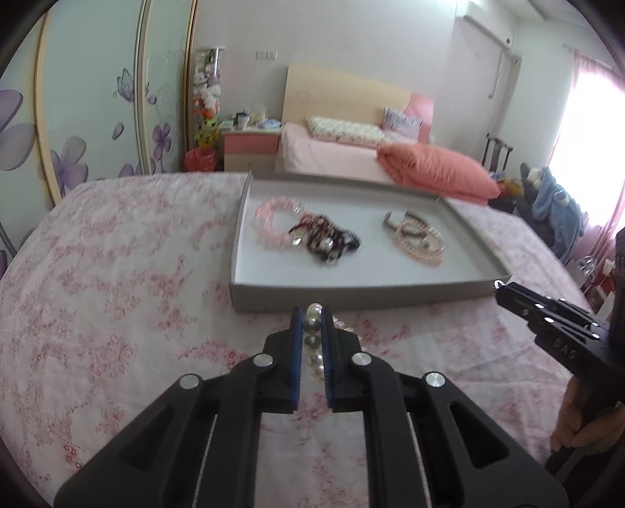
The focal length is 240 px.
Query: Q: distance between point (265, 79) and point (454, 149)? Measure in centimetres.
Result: 223 centimetres
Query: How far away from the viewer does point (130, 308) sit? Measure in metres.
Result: 0.16 metres
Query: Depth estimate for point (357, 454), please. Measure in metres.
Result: 0.11 metres
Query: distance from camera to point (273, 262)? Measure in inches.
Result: 9 inches
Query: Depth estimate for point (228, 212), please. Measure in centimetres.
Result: 29 centimetres
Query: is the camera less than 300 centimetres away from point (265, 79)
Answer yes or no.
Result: yes
